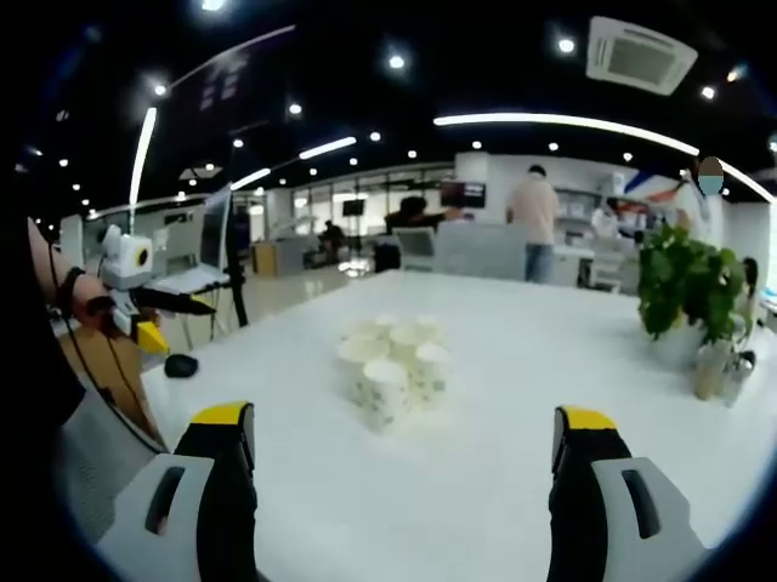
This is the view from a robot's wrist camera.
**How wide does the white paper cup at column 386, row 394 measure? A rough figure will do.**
5 centimetres

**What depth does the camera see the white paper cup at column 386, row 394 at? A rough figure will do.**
28 centimetres

